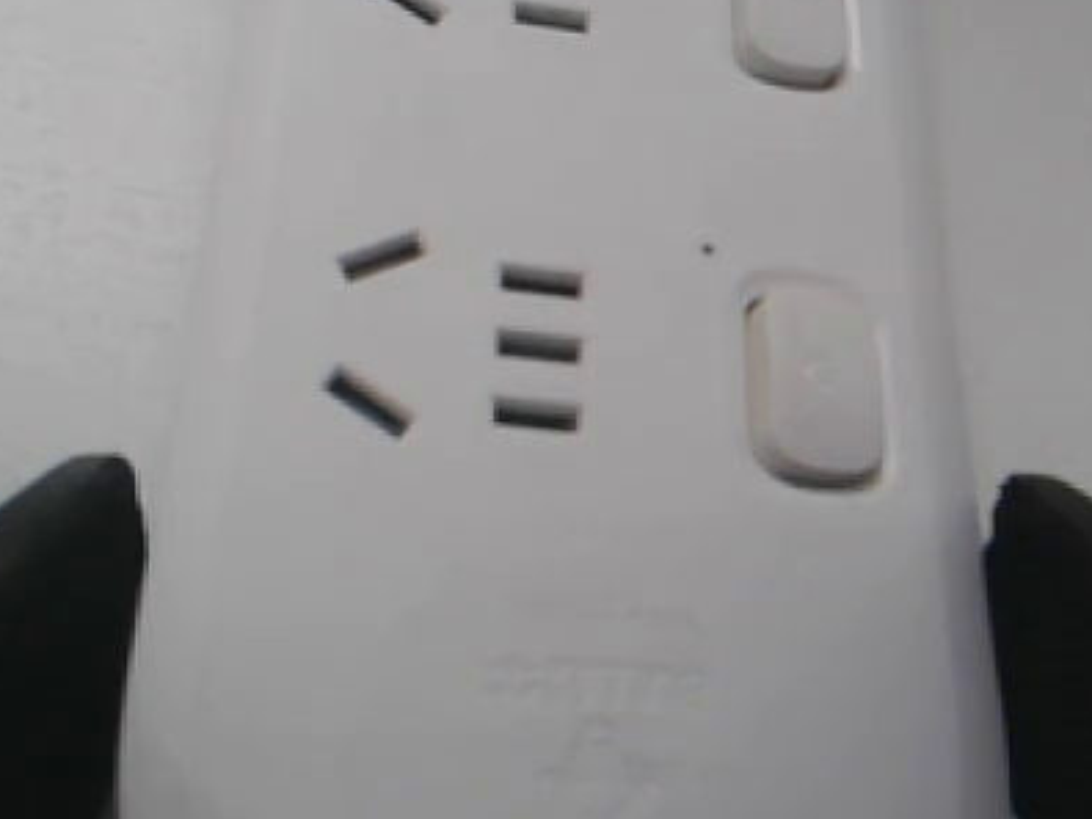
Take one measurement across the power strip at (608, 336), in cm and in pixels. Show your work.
Real size ≈ 6.0 cm
Edges: (199, 336), (949, 336)
Size in the image = 949 - 199 = 750 px
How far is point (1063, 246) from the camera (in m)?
0.157
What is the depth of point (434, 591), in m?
0.090
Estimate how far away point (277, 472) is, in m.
0.092
